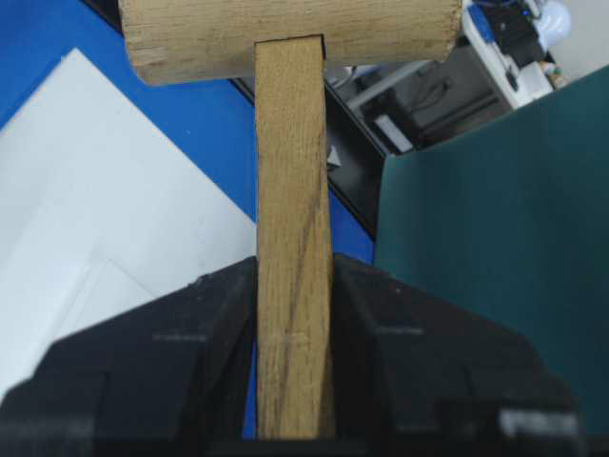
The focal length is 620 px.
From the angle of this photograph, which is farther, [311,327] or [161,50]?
[161,50]

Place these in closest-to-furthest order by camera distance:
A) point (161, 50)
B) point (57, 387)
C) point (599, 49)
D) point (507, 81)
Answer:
point (57, 387)
point (161, 50)
point (507, 81)
point (599, 49)

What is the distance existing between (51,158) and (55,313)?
0.100 metres

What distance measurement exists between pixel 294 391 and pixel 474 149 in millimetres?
585

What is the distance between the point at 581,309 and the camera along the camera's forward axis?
457 mm

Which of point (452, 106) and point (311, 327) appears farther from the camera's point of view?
point (452, 106)

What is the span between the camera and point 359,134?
70.6 cm

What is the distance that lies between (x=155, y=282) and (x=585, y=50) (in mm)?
2226

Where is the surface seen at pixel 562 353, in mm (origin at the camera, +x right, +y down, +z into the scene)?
(188, 83, 442)

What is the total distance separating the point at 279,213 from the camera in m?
0.137

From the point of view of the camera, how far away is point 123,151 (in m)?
0.428

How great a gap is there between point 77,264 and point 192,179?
0.463 feet

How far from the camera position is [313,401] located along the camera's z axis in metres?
0.123

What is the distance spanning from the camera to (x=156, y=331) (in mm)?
87

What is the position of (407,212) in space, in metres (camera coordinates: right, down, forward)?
(0.113, -0.026, 0.654)

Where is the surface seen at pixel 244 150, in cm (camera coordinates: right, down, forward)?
(-5.1, -7.8, 55.9)

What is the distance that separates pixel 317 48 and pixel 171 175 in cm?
32.4

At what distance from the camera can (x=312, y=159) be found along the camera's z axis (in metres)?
0.140

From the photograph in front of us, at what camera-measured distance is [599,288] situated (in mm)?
458

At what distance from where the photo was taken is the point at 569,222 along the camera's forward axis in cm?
51.4

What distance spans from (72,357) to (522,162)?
58.5 centimetres

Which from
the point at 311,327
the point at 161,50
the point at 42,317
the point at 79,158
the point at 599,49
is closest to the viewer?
the point at 311,327

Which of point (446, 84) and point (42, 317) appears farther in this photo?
point (446, 84)
